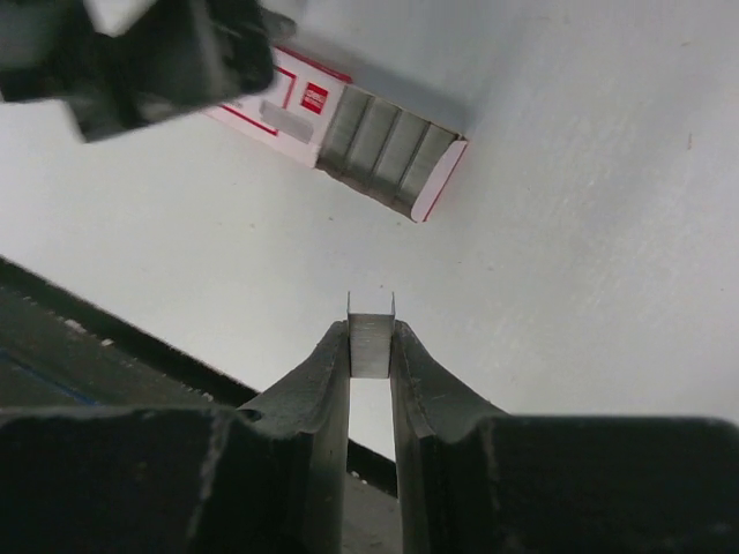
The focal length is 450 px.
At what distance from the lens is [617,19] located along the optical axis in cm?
15.4

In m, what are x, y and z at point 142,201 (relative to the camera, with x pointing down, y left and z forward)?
(-0.042, 0.125, 0.241)

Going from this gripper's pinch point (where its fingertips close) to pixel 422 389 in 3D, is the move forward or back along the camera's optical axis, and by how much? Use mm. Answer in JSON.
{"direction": "back", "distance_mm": 61}

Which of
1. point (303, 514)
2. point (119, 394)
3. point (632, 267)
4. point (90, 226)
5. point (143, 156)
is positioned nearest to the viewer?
point (303, 514)

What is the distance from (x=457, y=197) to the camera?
19.3 cm

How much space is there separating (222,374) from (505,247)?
7.24 inches

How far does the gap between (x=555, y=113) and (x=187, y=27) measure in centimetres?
13.9

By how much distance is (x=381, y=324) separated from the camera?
13.6 centimetres

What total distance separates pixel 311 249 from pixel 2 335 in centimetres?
25.7

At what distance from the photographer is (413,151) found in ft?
0.619

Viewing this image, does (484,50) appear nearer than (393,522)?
Yes

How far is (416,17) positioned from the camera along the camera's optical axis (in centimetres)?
17.2

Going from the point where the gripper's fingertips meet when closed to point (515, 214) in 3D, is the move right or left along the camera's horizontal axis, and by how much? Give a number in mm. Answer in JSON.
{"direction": "right", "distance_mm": 60}

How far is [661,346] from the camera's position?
192 mm

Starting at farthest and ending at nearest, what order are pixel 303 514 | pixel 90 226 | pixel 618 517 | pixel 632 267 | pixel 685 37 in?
pixel 90 226 > pixel 632 267 > pixel 685 37 > pixel 303 514 > pixel 618 517

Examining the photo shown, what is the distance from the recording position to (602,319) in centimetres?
19.5

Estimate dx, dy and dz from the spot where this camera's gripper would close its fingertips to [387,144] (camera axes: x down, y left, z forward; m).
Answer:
(-0.074, -0.006, 0.041)

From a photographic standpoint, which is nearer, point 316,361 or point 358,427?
point 316,361

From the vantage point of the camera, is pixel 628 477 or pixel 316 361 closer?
pixel 628 477

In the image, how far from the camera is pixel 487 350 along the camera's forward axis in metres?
0.216

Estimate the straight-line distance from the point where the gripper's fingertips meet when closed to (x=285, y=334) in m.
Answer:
0.109

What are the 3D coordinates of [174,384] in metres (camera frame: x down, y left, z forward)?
(0.067, 0.128, 0.287)

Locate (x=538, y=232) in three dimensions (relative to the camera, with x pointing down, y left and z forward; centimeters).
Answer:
(-2.0, -6.9, 18.9)

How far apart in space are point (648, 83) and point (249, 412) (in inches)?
6.75

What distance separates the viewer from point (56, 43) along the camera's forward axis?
107 millimetres

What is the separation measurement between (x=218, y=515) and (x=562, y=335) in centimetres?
19.6
